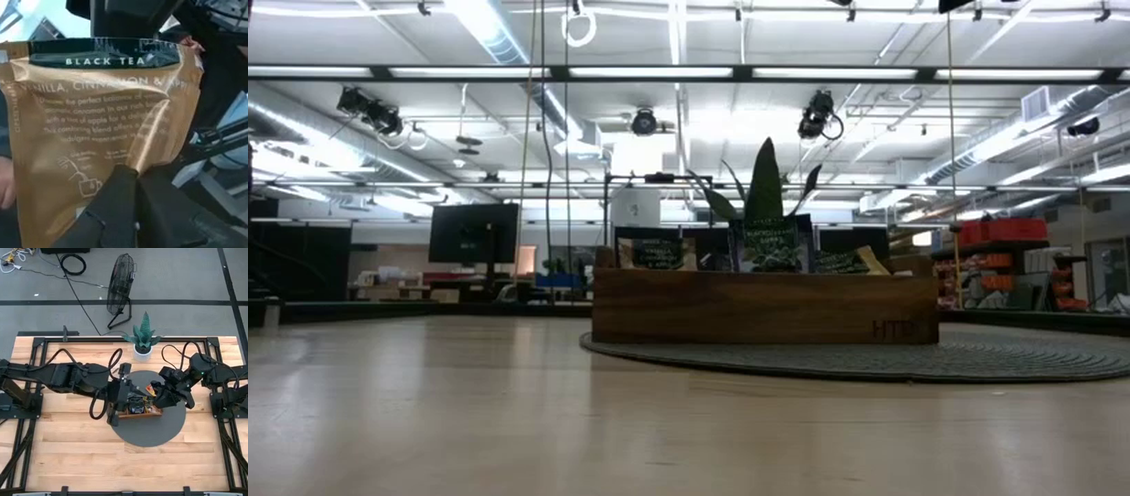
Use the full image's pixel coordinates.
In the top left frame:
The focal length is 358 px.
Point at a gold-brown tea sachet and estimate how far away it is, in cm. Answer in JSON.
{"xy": [91, 130], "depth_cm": 10.3}
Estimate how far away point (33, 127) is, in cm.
10.1
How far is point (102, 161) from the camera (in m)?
0.105
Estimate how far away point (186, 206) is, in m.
0.077
